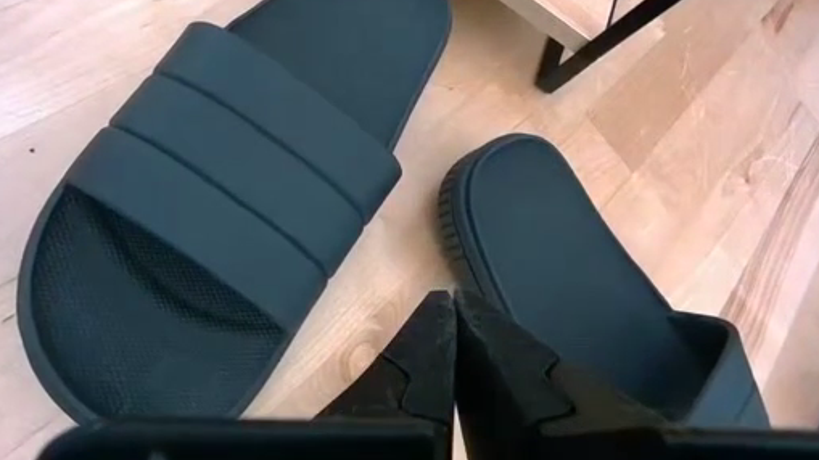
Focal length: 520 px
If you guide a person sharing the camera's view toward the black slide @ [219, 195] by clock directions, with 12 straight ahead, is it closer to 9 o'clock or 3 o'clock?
9 o'clock
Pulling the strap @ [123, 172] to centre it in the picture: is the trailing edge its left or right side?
left
